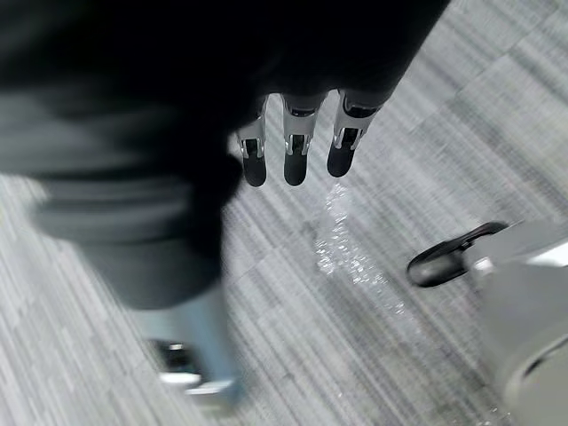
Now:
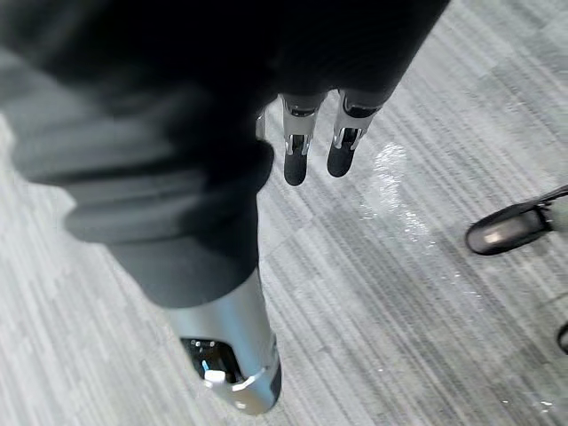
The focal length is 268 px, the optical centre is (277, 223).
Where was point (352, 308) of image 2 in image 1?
[311, 336]
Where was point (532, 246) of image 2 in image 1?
[464, 279]
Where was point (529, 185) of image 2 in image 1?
[456, 225]
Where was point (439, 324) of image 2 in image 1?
[389, 350]
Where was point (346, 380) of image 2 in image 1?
[307, 406]
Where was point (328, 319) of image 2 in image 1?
[290, 347]
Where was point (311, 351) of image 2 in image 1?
[275, 379]
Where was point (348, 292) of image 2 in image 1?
[307, 321]
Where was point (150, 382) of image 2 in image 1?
[116, 414]
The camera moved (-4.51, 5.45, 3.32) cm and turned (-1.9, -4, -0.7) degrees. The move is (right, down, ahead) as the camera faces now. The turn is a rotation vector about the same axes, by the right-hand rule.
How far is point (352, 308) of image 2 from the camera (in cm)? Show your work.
Match in image 1: (311, 336)
Lens distortion: small
Corrected for the turn = (311, 336) rotated by (1.9, 4, 0.7) degrees = (328, 327)
Parallax in x = 328 - 352 = -24 px
Pixels from centre = 328 - 277 = 51 px
Depth = (focal length * move right - pixels from centre * move ahead) / parallax = (268 * (-4.51) - 51 * 3.32) / (-24) = (-1208.68 - 169.32) / (-24) = -1378 / (-24) = 57.4 cm
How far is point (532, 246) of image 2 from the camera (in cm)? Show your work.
Match in image 1: (464, 279)
Lens distortion: small
Corrected for the turn = (464, 279) rotated by (1.9, 4, 0.7) degrees = (491, 275)
Parallax in x = 491 - 532 = -41 px
Pixels from centre = 491 - 277 = 214 px
Depth = (focal length * move right - pixels from centre * move ahead) / parallax = (268 * (-4.51) - 214 * 3.32) / (-41) = (-1208.68 - 710.48) / (-41) = -1919.16 / (-41) = 46.8 cm
